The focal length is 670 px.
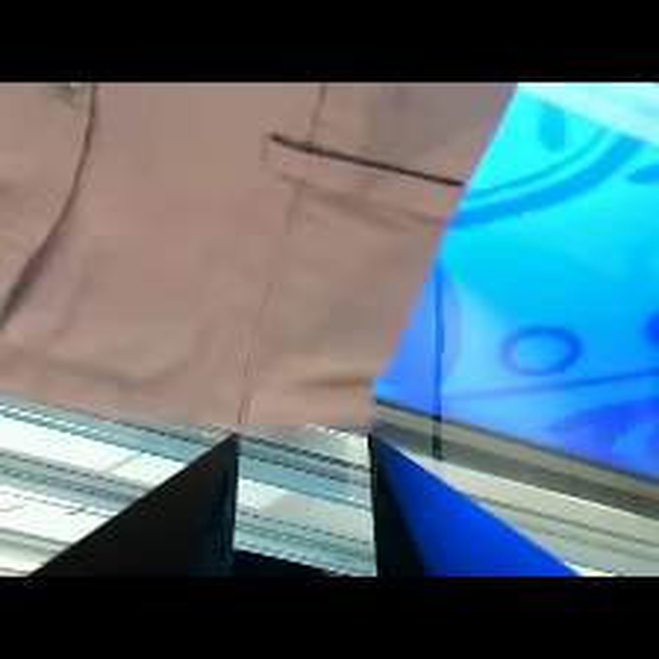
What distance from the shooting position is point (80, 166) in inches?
10.00

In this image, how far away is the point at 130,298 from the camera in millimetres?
313

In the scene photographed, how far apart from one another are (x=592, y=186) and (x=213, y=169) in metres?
0.137

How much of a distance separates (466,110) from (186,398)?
0.707 ft

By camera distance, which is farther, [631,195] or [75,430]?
[75,430]

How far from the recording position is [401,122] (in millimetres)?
227

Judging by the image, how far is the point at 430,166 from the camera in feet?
0.786

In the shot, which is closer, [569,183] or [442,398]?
[569,183]

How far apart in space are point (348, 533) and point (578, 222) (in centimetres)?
26.2

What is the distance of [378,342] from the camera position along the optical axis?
0.325 m

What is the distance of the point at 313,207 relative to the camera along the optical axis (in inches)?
10.23

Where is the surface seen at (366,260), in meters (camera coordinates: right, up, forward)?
(0.033, 0.044, 0.281)

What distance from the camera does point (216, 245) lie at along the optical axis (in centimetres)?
28.1

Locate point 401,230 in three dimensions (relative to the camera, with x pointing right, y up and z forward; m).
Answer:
(0.045, 0.053, 0.266)

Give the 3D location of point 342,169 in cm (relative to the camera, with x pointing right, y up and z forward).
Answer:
(2.0, 7.1, 24.4)

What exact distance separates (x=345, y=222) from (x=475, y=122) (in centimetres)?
6.2

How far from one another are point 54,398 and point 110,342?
69mm

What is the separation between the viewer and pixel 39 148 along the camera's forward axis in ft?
0.814

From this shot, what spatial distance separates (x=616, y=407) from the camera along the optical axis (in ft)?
1.144

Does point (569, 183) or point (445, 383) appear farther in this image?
point (445, 383)

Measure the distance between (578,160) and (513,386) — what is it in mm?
138
